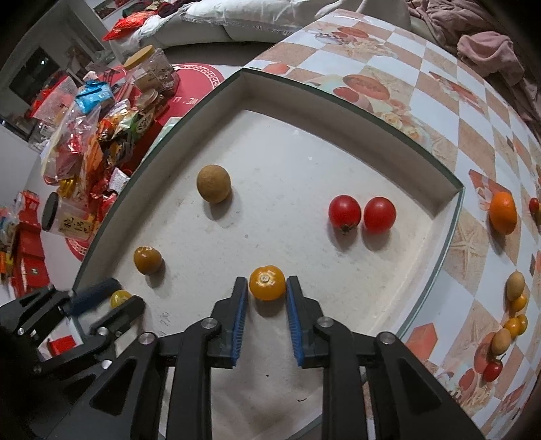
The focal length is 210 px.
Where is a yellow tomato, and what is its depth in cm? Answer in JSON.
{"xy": [267, 280], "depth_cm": 10.9}
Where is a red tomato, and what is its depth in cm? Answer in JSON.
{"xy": [344, 210], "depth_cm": 11.5}
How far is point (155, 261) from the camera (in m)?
0.137
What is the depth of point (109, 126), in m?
0.385
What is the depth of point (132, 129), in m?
0.351
